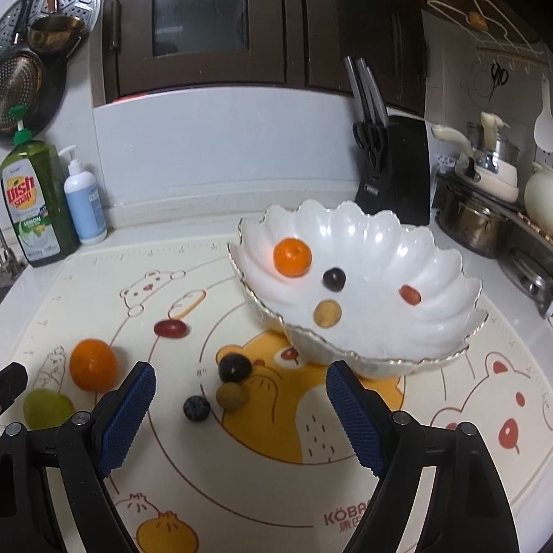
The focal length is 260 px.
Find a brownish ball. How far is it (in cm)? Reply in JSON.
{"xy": [232, 396], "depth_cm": 18.8}
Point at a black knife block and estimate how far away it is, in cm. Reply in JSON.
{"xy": [394, 170], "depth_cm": 37.4}
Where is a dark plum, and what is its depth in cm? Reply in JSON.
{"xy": [235, 368], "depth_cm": 20.5}
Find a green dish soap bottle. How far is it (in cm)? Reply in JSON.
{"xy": [35, 204], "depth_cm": 31.6}
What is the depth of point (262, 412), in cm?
19.3
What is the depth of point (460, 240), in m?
0.419
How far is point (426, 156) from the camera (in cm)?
35.7
